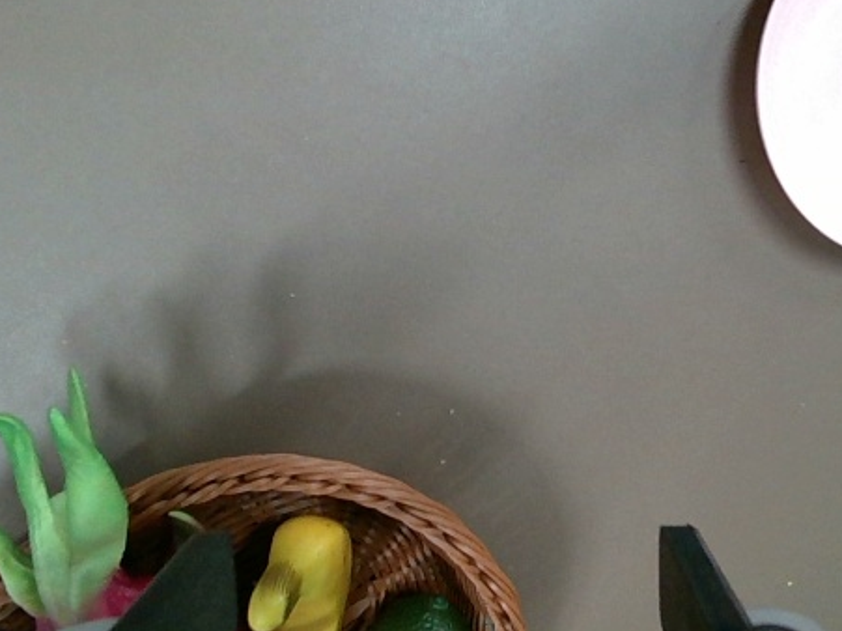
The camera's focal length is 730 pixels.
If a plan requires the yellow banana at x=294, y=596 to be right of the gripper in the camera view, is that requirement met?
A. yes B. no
B. no
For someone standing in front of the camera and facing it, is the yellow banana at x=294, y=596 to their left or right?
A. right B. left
A. right
